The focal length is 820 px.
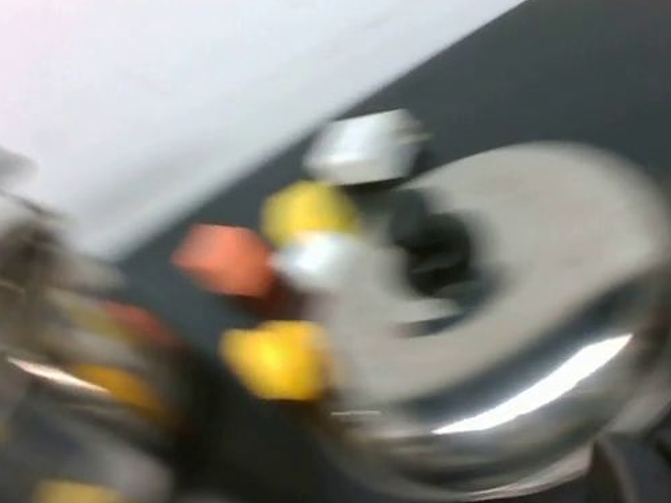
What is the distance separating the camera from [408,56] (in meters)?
0.66

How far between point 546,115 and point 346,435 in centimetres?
23.5

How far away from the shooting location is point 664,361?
13.85 inches

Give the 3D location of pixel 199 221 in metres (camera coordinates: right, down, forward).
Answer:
(-0.116, -0.026, 0.701)

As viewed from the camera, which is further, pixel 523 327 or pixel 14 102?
pixel 14 102

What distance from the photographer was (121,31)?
64.3 centimetres

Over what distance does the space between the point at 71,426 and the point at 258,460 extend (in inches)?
4.14

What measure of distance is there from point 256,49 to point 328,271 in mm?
238

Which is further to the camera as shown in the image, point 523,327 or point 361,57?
point 361,57

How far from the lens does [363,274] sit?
486mm

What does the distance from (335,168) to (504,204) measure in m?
0.17

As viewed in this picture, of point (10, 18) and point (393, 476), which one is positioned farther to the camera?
point (10, 18)

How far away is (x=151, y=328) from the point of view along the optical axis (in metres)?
0.53

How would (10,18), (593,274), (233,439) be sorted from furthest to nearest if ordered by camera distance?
(10,18) → (233,439) → (593,274)

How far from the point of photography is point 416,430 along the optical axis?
40.0cm

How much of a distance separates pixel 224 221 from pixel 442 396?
329 millimetres

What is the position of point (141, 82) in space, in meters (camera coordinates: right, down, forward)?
(-0.158, -0.138, 0.672)

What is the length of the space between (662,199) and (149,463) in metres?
0.32

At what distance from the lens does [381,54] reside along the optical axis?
0.66m

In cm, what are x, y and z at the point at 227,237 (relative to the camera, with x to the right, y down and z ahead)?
(-7.6, -1.0, 57.8)

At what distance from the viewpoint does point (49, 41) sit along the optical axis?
64.7 centimetres

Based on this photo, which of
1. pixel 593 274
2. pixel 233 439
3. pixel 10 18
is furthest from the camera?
pixel 10 18

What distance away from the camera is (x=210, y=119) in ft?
2.28
